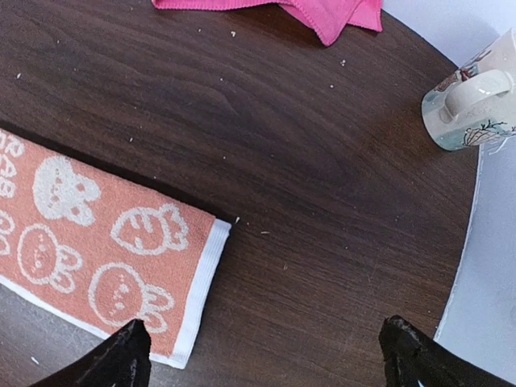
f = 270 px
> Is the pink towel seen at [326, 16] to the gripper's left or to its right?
right
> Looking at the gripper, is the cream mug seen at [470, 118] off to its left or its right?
right
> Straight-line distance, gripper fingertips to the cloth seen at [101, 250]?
15.0 centimetres
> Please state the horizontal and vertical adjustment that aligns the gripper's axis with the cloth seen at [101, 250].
12.3 centimetres to the left / 2.5 centimetres down
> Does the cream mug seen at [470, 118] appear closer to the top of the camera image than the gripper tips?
yes
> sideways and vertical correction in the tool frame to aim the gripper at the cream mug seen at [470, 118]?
19.0 centimetres to the right / 7.0 centimetres up
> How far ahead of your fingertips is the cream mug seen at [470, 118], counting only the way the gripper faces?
14.4 centimetres
